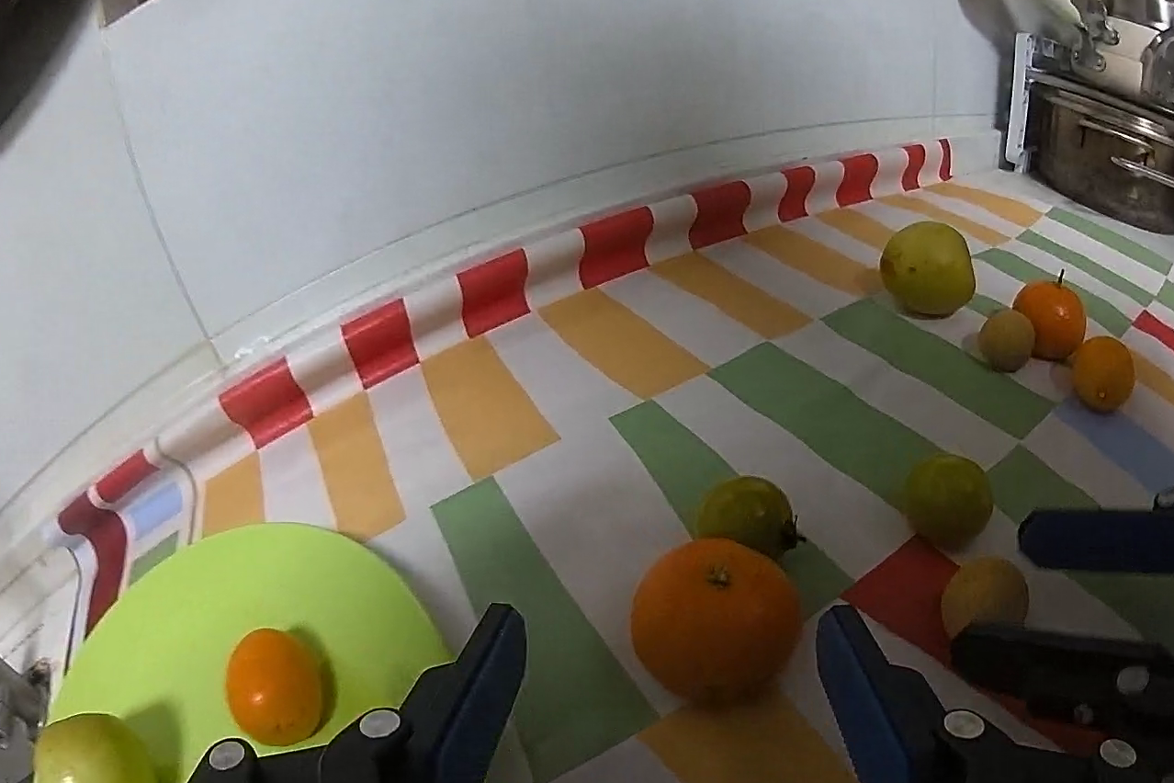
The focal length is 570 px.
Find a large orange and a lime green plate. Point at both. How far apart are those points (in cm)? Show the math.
Large orange: at (715, 609), depth ≈ 12.4 cm
Lime green plate: at (383, 655), depth ≈ 13.9 cm
Gap across the image ≈ 9.4 cm
Depth gap = 13.9 − 12.4 = 1.5 cm
Straight-line distance = √(gap across the image² + depth gap²) = √(9.4² + 1.5²) = 9.5 cm
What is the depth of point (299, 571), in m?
0.161
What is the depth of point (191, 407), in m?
0.208
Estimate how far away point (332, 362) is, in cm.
24.3
